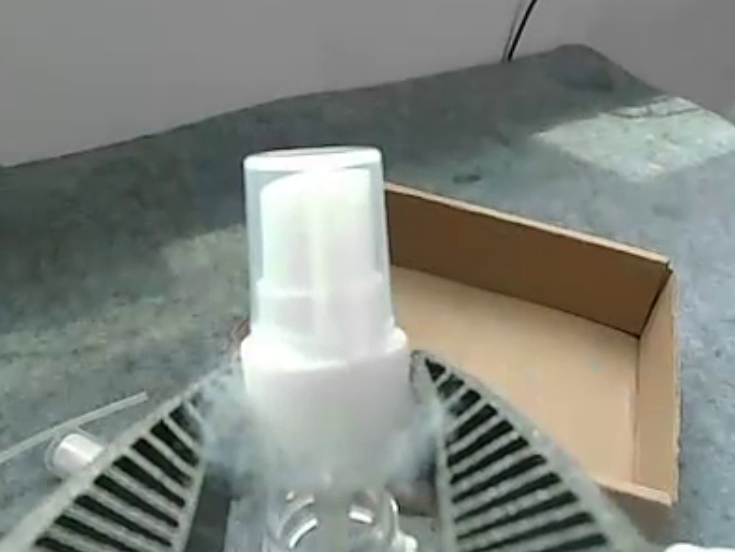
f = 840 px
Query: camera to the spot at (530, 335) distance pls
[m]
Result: 0.404 meters
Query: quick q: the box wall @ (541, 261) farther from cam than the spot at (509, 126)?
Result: No
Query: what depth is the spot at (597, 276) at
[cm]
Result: 40.5 centimeters
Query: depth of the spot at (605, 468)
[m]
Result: 0.342 meters
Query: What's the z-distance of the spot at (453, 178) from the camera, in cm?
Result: 53.1 centimeters
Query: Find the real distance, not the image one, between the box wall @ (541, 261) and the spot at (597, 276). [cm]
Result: 2.6 centimeters
